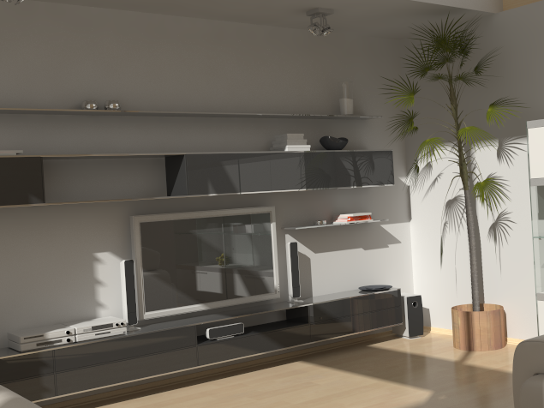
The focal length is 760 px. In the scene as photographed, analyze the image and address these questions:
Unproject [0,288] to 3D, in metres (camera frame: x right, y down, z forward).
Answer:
(-1.72, 0.54, 4.88)

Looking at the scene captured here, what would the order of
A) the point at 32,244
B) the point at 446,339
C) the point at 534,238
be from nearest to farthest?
the point at 32,244 → the point at 534,238 → the point at 446,339

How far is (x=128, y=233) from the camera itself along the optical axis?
5398 mm

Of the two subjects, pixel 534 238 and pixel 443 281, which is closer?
pixel 534 238

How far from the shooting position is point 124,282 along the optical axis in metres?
5.23

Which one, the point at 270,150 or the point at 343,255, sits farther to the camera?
the point at 343,255

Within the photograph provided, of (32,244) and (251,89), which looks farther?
(251,89)

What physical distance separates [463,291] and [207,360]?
2445mm

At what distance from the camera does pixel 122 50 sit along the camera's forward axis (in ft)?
17.7

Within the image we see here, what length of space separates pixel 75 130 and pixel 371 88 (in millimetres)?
2796

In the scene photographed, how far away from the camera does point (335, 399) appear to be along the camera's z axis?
4.85m

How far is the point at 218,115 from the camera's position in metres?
5.71

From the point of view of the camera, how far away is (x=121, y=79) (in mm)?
5396

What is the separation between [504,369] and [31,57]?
3.88 metres

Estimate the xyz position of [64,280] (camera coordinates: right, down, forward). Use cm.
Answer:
(-138, 51, 512)

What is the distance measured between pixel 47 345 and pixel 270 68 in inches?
109

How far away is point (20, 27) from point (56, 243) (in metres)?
1.43

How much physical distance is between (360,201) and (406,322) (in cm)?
113

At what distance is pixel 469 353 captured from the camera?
233 inches

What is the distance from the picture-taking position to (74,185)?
204 inches

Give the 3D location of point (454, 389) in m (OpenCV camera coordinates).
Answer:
(1.18, 1.20, 4.90)

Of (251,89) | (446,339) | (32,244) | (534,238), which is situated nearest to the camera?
(32,244)

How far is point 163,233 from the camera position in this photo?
17.9ft
